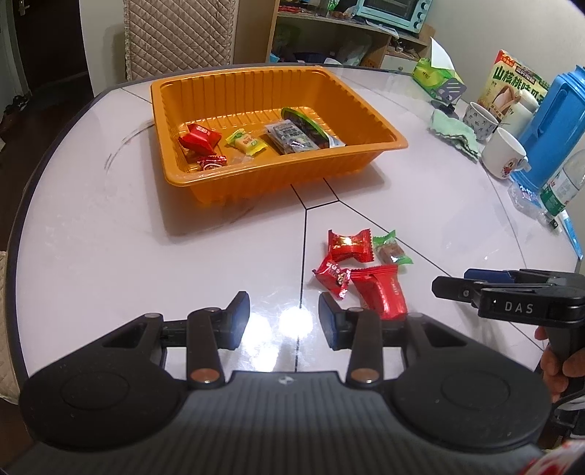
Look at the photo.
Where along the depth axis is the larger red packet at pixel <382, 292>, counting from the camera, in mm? 219 millimetres
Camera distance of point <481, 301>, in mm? 154 millimetres
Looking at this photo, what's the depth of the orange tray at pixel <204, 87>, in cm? 33 centimetres
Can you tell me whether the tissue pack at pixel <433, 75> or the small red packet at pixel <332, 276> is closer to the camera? The small red packet
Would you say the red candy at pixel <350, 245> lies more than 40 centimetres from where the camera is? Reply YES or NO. NO
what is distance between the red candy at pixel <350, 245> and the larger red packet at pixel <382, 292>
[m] 0.06 metres
